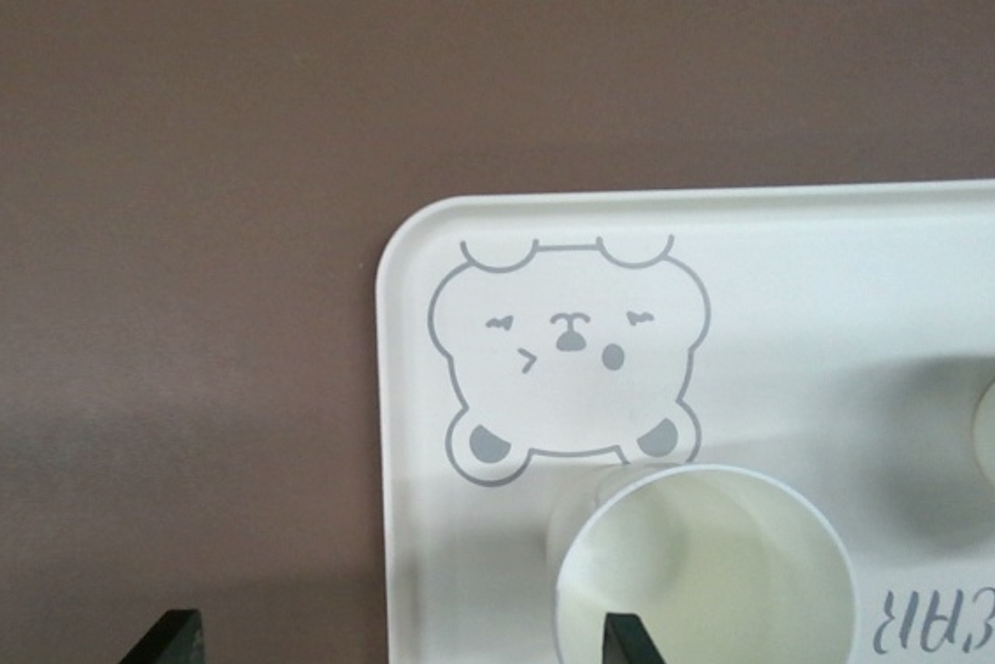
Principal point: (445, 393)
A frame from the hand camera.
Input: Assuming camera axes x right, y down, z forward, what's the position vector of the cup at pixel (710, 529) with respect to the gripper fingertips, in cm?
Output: (10.7, -1.2, 8.4)
